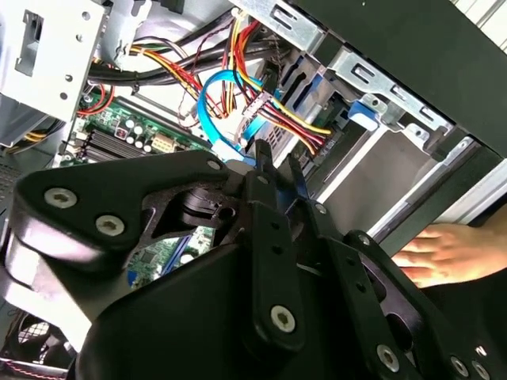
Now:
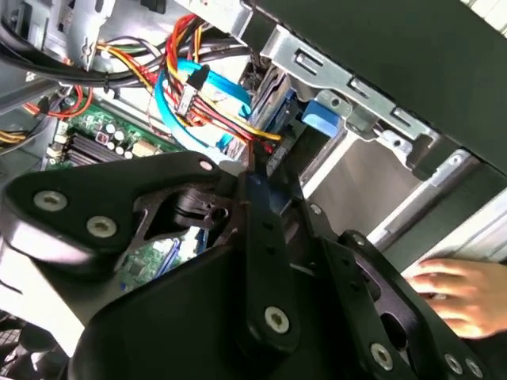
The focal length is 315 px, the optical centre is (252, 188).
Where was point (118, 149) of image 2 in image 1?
[137, 143]
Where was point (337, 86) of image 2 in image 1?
[382, 91]
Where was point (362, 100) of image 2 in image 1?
[400, 102]
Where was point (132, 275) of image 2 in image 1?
[144, 263]
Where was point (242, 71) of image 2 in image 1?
[256, 68]
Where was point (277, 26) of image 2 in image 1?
[343, 46]
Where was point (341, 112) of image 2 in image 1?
[379, 110]
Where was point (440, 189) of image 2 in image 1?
[450, 168]
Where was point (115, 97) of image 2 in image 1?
[132, 94]
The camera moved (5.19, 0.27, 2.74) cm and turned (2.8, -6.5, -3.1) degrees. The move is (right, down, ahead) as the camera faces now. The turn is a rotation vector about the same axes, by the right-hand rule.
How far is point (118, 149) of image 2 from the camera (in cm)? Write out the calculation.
In image 1: (137, 143)
Lens distortion: small
With the camera's turn undone = (137, 143) rotated by (-2.8, 6.5, 3.1) degrees = (179, 155)
Parallax in x = 179 - 118 = 61 px
Pixels from centre = 179 - 252 = -73 px
Depth = (focal length * move right - pixels from centre * move ahead) / parallax = (315 * 5.19 - (-73) * 2.74) / 61 = (1634.85 - (-200.02)) / 61 = 1834.87 / 61 = 30.1 cm
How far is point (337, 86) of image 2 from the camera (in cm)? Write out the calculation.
In image 1: (382, 91)
Lens distortion: small
With the camera's turn undone = (382, 91) rotated by (-2.8, 6.5, 3.1) degrees = (429, 111)
Parallax in x = 429 - 337 = 92 px
Pixels from centre = 429 - 252 = 177 px
Depth = (focal length * move right - pixels from centre * move ahead) / parallax = (315 * 5.19 - 177 * 2.74) / 92 = (1634.85 - 484.98) / 92 = 1149.87 / 92 = 12.5 cm
